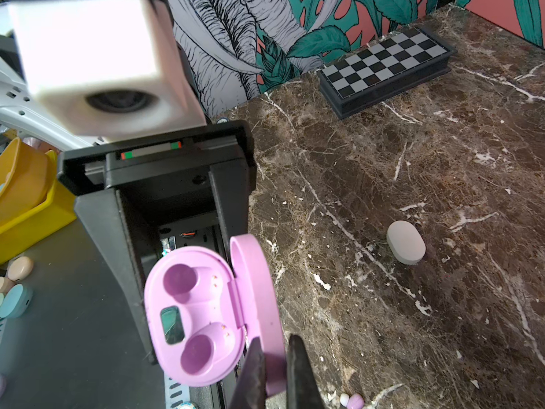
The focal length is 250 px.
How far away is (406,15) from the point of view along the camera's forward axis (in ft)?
2.20

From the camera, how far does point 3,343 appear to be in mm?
460

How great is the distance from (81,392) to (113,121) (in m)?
0.49

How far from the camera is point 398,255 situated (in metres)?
0.35

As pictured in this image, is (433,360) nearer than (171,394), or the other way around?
(433,360)

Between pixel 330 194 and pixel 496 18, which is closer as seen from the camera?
pixel 330 194

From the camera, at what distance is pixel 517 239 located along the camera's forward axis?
341 millimetres

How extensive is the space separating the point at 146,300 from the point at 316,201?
1.232 ft

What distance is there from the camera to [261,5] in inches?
21.41

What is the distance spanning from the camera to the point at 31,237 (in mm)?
551

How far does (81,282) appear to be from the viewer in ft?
1.58

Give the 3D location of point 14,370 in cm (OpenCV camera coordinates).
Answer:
(-45.2, 27.1, 42.7)

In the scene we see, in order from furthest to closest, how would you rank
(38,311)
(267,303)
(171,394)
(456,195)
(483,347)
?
(38,311)
(456,195)
(171,394)
(483,347)
(267,303)

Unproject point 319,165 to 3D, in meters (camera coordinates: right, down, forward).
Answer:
(0.093, -0.070, 0.486)

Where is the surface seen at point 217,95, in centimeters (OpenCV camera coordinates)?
(-14.5, -26.8, 65.9)

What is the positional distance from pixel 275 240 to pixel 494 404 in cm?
32.5

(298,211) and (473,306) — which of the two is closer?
(473,306)

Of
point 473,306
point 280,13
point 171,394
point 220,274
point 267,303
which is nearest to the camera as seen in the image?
point 267,303

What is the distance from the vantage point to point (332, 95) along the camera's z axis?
1.730 feet

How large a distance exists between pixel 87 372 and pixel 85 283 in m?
0.15

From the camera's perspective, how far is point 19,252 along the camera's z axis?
565mm

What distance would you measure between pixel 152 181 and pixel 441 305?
0.37 metres

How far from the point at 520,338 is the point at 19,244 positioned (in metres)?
0.90
